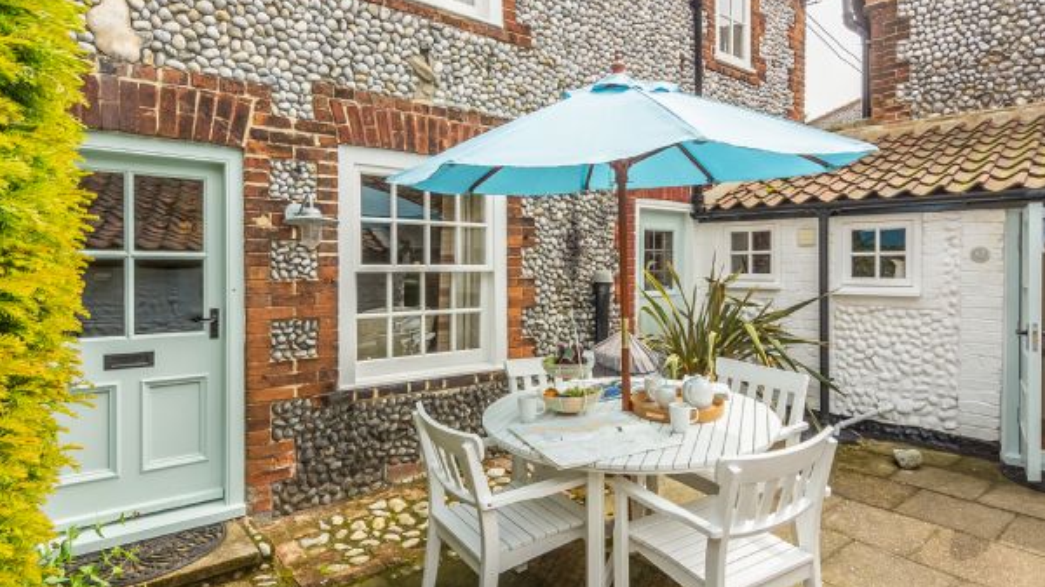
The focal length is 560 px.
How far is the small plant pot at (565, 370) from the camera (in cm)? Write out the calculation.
Edges: (546, 371), (591, 371)
True span ≈ 27.2 cm
Apparent span = 591 − 546 = 45 px
Depth = focal length × true span ÷ apparent span = 560 × 27.2 ÷ 45 = 338.5 cm
